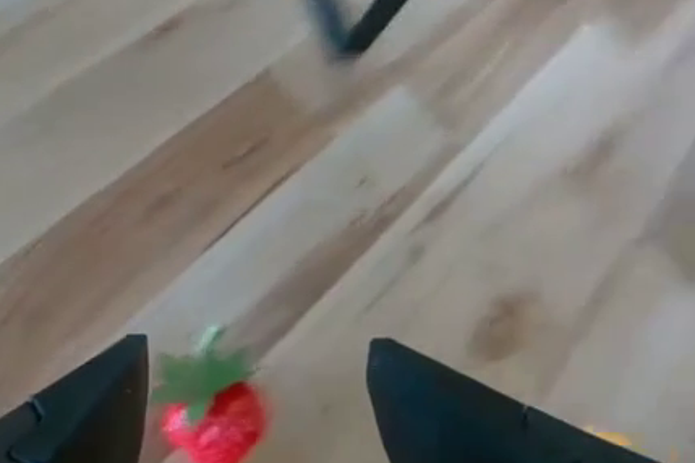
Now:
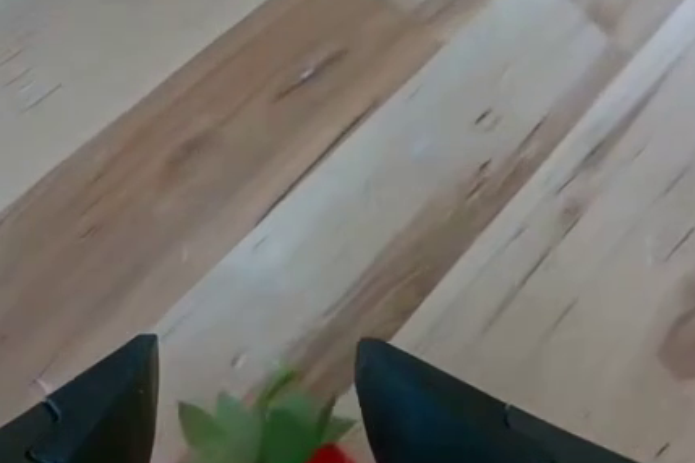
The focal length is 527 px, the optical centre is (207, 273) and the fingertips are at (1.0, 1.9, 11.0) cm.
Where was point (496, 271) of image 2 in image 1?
[364, 287]
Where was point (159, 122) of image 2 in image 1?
[140, 184]
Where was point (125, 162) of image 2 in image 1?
[117, 210]
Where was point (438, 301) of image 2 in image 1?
[325, 305]
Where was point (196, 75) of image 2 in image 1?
[166, 154]
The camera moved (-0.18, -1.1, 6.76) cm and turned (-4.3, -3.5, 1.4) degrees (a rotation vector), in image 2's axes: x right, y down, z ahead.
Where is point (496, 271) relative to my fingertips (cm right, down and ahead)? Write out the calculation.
In image 1: (364, 287)
Lens distortion: small
Without the rotation = (364, 287) rotated by (4.3, 3.5, -1.4) degrees = (400, 243)
Shift in x = 400 − 496 = -96 px
Pixels from centre = 400 − 207 = 193 px
Depth = (focal length × move right − pixels from centre × move ahead) ÷ shift = (527 × (-0.18) − 193 × 6.76) ÷ (-96) = (-94.86 − 1304.68) ÷ (-96) = -1399.54 ÷ (-96) = 14.6 cm
Right of the camera = (x − centre x) × depth ÷ focal length = (496 − 207) × 14.6 ÷ 527 = 8.0 cm
Down from the camera = (y − centre y) × depth ÷ focal length = (271 − 273) × 14.6 ÷ 527 = -0.1 cm
From the fingertips = (right, down, depth) − fingertips = (8.0, -0.1, 14.6) − (1.0, 1.9, 11.0) = (7.0, -2.0, 3.6) cm
Would closing now pinch that exact spot? no
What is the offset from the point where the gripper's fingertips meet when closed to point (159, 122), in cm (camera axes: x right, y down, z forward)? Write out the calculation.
In image 1: (140, 184)
Lens distortion: small
Without the rotation = (140, 184) rotated by (4.3, 3.5, -1.4) degrees = (169, 145)
Shift in y = 145 − 122 = 23 px
Pixels from centre = 145 − 273 = -128 px
Depth = (focal length × move down − pixels from centre × move ahead) ÷ shift = (527 × (-1.1) − (-128) × 6.76) ÷ 23 = (-579.7 − (-865.28)) ÷ 23 = 285.58 ÷ 23 = 12.4 cm
Right of the camera = (x − centre x) × depth ÷ focal length = (159 − 207) × 12.4 ÷ 527 = -1.1 cm
Down from the camera = (y − centre y) × depth ÷ focal length = (122 − 273) × 12.4 ÷ 527 = -3.6 cm
From the fingertips = (right, down, depth) − fingertips = (-1.1, -3.6, 12.4) − (1.0, 1.9, 11.0) = (-2.1, -5.5, 1.4) cm
Would closing now pinch that exact spot? no
